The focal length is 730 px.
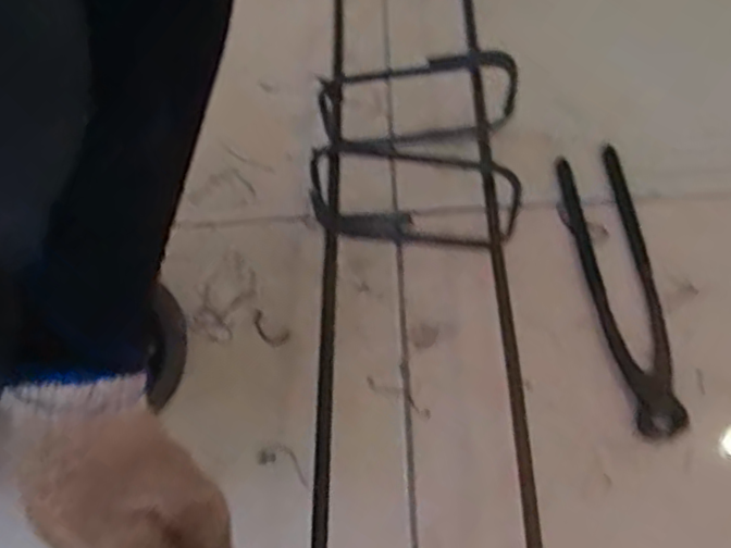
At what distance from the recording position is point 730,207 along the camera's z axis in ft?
1.759

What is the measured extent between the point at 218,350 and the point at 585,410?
0.251m

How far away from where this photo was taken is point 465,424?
0.475 meters

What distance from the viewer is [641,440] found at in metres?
0.461

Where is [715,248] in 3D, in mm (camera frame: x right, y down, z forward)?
(254, -19, 520)

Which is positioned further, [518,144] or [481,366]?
[518,144]

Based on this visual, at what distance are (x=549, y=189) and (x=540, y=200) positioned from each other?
0.035 ft

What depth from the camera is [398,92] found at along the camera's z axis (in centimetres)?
57.8

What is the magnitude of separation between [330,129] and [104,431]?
0.927 feet

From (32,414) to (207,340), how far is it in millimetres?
198

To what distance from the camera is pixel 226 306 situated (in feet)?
1.725

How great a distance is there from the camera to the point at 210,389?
0.502m

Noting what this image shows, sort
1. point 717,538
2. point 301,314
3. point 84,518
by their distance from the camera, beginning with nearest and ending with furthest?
1. point 84,518
2. point 717,538
3. point 301,314

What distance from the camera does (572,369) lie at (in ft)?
1.558

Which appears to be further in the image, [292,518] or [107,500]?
[292,518]

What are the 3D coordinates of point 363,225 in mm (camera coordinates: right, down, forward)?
(-1, -36, 545)

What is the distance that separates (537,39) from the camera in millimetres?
627

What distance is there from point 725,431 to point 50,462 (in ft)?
1.262

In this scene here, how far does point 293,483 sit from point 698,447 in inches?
10.18

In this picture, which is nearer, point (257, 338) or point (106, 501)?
point (106, 501)

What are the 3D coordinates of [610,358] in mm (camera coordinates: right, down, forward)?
(161, 55, 473)

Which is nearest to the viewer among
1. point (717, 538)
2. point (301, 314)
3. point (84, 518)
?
point (84, 518)

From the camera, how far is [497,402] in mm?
470
